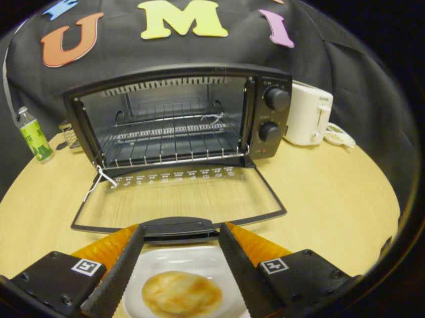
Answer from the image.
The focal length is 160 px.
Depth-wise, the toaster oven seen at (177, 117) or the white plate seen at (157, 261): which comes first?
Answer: white plate
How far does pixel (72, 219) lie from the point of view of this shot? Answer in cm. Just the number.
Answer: 16.1
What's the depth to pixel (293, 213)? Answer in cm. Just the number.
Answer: 20.8
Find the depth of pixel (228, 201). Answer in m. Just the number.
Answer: 0.227
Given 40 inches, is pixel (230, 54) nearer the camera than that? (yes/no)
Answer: yes
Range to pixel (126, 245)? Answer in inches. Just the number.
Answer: 3.5
